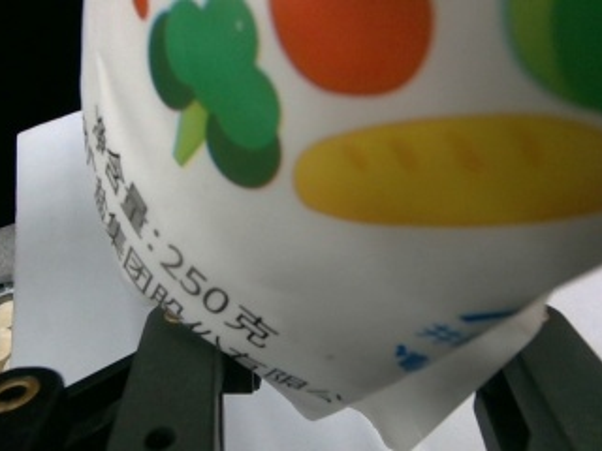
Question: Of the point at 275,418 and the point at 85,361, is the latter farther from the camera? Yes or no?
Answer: yes

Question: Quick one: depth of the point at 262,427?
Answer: It's 14.3 centimeters away.

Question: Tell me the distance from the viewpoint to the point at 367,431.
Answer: It's about 13.8 centimeters away.

